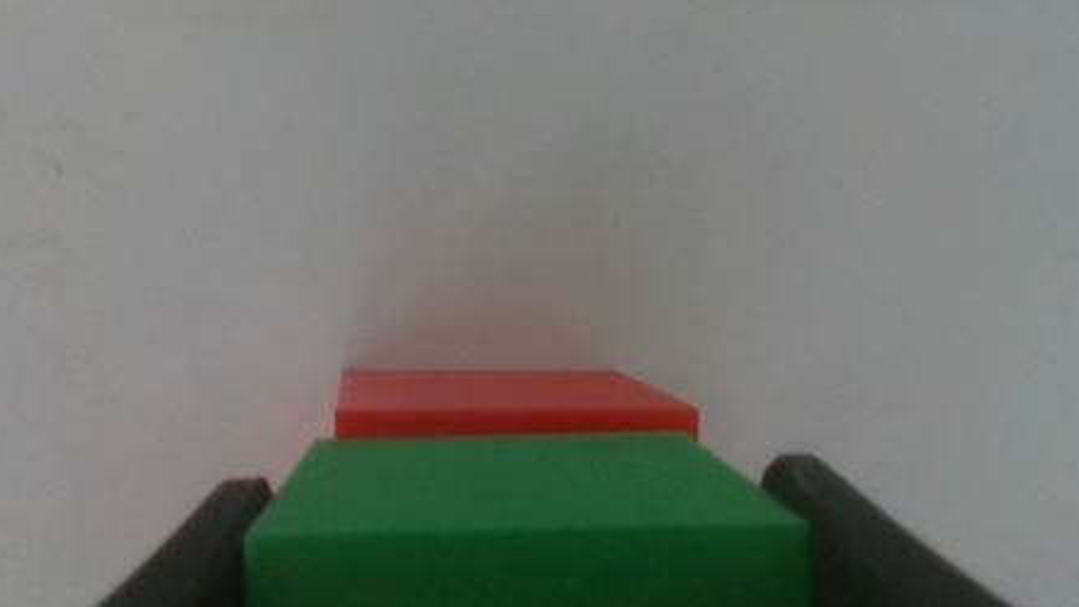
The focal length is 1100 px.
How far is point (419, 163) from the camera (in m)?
0.193
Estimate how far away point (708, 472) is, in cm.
14.0
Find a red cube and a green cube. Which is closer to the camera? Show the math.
Red cube: at (513, 406), depth ≈ 18.2 cm
Green cube: at (526, 593), depth ≈ 10.6 cm
Compare the depths: 10.6 < 18.2
Closer: green cube
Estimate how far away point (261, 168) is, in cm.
19.0
